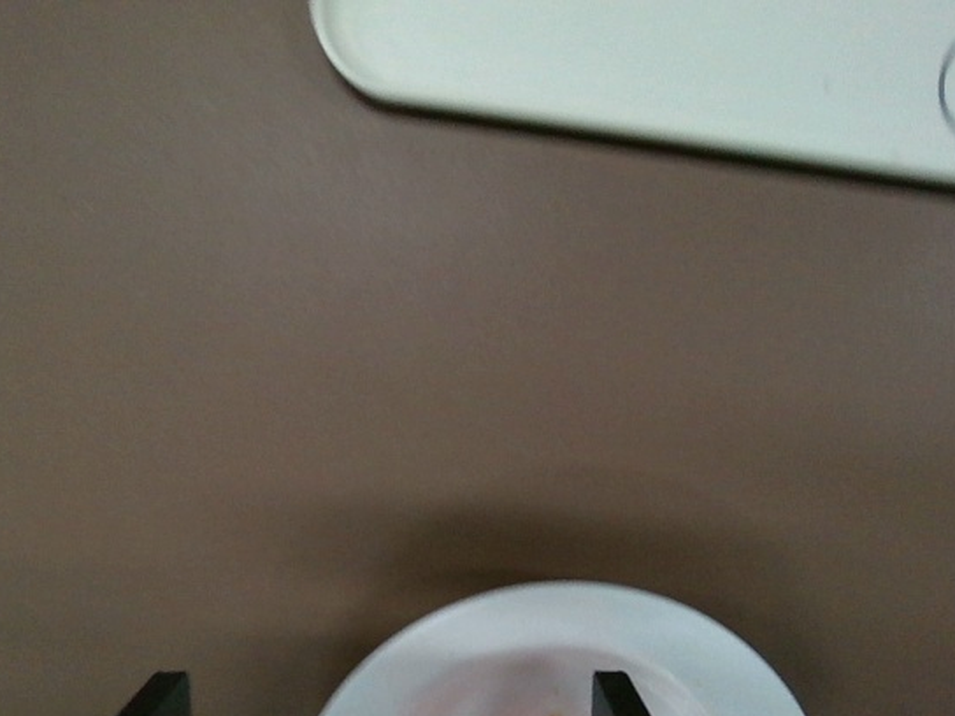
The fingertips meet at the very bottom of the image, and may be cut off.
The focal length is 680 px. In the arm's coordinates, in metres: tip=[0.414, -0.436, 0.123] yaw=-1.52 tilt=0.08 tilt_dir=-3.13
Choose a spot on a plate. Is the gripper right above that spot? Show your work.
Plate: pixel (490, 674)
Going straight down, the gripper lands at: (412, 523)
Offset right in the picture ≈ 0.032 m
Offset up in the picture ≈ -0.063 m
Picture right, in the arm's axes = (cos(yaw), sin(yaw)) = (cos(-1.52), sin(-1.52)) = (0.051, -0.999)
Picture up, in the arm's axes = (-sin(yaw), cos(yaw)) = (0.999, 0.051)
Move = offset right * picture right + offset up * picture up = 0.032 * (0.051, -0.999) + (-0.063) * (0.999, 0.051) = (-0.061, -0.035) m
Goal = tip + move = (0.414, -0.436) + (-0.061, -0.035) = (0.353, -0.471) m
Length of the move = sqrt((-0.061)^2 + (-0.035)^2) = 0.070 m
Lined up (within 0.02 m)? 0.070 >= 0.02, so no
